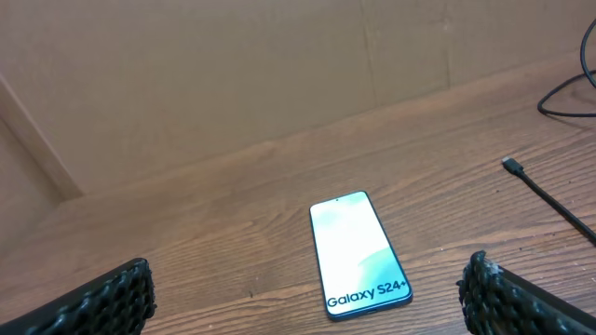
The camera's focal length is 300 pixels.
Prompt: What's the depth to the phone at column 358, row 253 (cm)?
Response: ~30.0 cm

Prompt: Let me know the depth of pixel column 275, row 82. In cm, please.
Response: ~57.8 cm

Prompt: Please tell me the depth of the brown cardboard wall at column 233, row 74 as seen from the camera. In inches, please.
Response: ~22.3 in

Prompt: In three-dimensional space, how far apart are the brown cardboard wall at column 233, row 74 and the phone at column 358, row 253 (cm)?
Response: ~41.4 cm

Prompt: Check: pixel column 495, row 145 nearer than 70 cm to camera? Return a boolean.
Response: true

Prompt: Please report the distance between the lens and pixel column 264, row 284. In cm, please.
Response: ~31.3 cm

